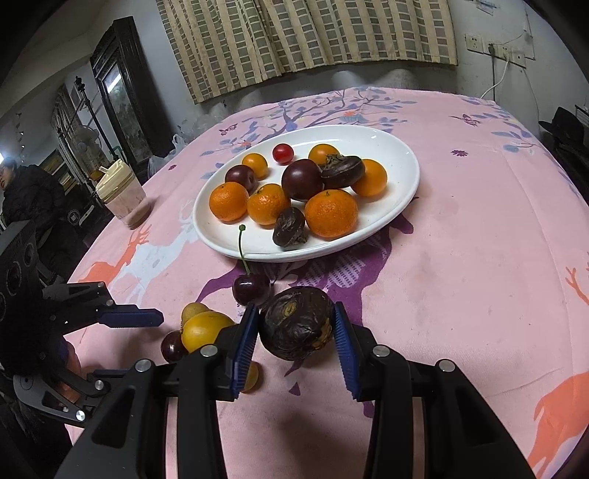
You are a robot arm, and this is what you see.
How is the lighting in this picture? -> Bright, soft indoor light.
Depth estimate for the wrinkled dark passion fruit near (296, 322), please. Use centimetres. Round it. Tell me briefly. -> Looks like 10 centimetres.
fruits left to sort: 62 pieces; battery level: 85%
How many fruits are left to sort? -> There are 62 pieces of fruit left to sort.
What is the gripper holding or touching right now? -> The gripper has a round, dark, shiny fruit between its black fingers.
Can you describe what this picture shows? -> A black gripper is at a dark round fruit above a table with a pink patterned cloth, where more fruit lies loose and in a white oval dish, with a patterned curtain in the background.
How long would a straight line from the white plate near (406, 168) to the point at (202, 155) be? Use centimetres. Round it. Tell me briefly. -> Straight line: 45 centimetres.
